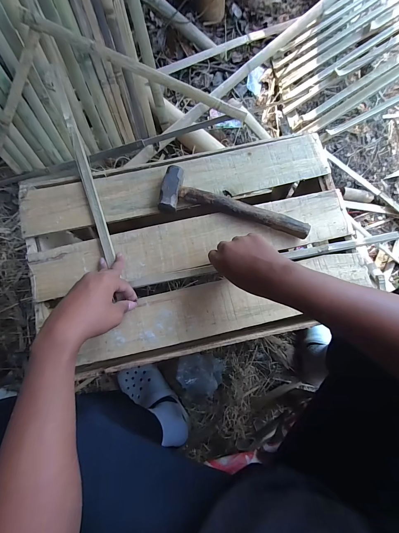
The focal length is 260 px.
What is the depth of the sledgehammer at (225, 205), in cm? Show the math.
Edges: (159, 195), (310, 225)
Physical size across the view ≈ 27.9 cm
Size in the image = √((310 - 159)² + (225 - 195)²) = 154 px
Depth = focal length × physical size / size in the image = 260 × 27.9 / 154 = 47.1 cm
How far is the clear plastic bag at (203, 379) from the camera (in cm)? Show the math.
Edges: (176, 369), (225, 369)
Physical size across the view ≈ 13.2 cm
Size in the image = 225 - 176 = 49 px
Depth = focal length × physical size / size in the image = 260 × 13.2 / 49 = 70.0 cm
